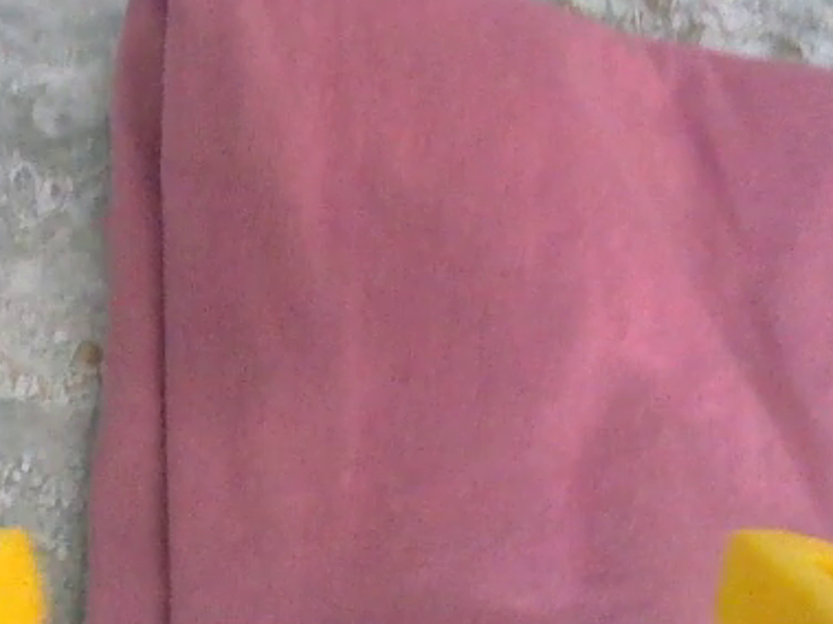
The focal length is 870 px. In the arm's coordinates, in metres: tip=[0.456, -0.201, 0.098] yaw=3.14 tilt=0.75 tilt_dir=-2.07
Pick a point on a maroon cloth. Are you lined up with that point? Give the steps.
Maroon cloth: pixel (530, 363)
Spot straight below the gripper: (220, 518)
Error right in the image ≈ 0.063 m
Error up in the image ≈ 0.029 m
Image right, in the arm's axes = (cos(yaw), sin(yaw)) = (cos(3.14), sin(3.14)) = (-1.000, 0.002)
Image up, in the arm's axes = (-sin(yaw), cos(yaw)) = (-0.002, -1.000)
Move = error right × image right + error up × image up = 0.063 × (-1.000, 0.002) + 0.029 × (-0.002, -1.000) = (-0.063, -0.029) m
Target = tip + move = (0.456, -0.201) + (-0.063, -0.029) = (0.393, -0.230) m
Distance to move = √((-0.063)² + (-0.029)²) = 0.069 m
Lined up (within 0.02 m)? 0.069 ≥ 0.02, so no
